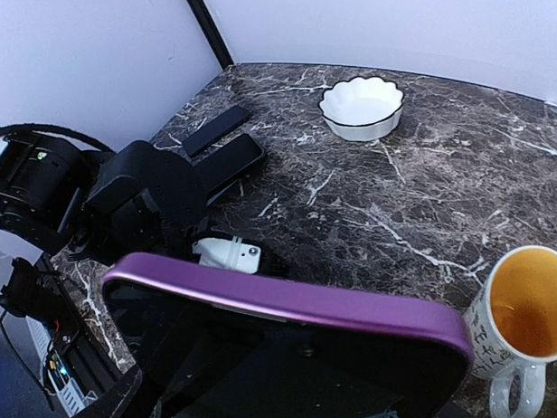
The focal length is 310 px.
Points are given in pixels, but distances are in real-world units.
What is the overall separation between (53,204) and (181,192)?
9.5cm

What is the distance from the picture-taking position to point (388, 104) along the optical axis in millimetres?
466

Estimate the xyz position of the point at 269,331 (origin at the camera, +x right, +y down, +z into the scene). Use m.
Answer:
(-0.001, 0.020, 0.048)

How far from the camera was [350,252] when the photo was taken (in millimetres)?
361

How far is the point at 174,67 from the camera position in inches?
29.27

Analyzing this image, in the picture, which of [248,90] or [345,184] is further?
[248,90]

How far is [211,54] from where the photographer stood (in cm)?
82.1

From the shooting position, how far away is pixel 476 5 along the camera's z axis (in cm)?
37.1

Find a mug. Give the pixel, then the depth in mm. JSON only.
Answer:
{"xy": [525, 322], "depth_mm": 225}

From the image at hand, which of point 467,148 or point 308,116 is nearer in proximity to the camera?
point 467,148

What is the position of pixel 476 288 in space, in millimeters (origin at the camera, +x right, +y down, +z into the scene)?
(215, 85, 281)

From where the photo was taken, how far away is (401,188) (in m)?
0.391

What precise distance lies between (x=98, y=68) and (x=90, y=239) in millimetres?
578

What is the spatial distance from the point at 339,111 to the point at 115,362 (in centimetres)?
52.9

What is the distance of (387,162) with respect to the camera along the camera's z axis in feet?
1.390

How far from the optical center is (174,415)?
0.279ft

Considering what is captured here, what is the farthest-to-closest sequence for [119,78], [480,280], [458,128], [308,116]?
[119,78] → [308,116] → [458,128] → [480,280]

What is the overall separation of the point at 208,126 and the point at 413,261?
1.576 feet
